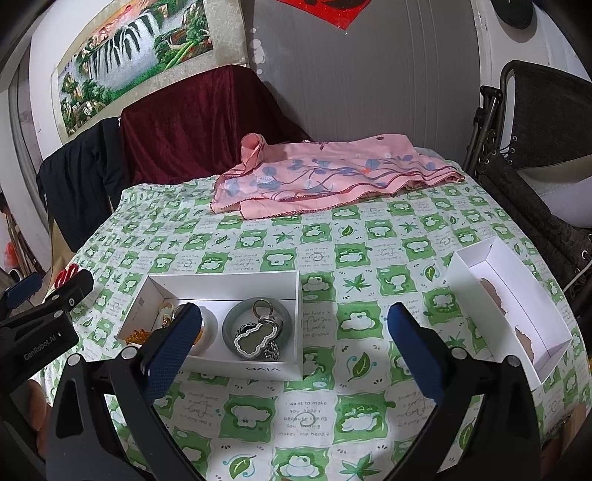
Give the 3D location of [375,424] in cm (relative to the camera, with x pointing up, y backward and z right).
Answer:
(-14.4, -12.9, 6.5)

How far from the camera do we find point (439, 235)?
28.7cm

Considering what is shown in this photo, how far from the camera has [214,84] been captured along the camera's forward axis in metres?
0.42

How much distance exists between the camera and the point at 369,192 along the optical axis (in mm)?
362

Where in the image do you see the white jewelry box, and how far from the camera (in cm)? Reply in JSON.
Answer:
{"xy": [237, 283], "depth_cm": 22.9}

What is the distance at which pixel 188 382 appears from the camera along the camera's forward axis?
0.17 metres

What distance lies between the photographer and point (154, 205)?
492 mm

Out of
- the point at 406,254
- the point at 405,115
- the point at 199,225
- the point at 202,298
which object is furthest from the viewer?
the point at 405,115

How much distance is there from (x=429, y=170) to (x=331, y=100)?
0.38m

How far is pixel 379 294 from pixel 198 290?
0.665ft

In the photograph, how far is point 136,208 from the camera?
51.1 centimetres

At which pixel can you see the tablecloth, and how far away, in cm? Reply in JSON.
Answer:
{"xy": [333, 236], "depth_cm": 31.6}

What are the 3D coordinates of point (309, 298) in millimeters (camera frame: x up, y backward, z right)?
(-60, -242, 17)

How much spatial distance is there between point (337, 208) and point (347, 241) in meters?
0.09

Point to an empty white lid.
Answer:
[506, 299]

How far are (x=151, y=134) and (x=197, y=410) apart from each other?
26.17 inches

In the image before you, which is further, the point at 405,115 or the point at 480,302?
the point at 405,115

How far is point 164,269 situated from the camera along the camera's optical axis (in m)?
0.30

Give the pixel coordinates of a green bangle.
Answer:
(231, 322)

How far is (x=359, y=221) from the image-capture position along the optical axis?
335 millimetres

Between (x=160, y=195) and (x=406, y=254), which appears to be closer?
(x=406, y=254)
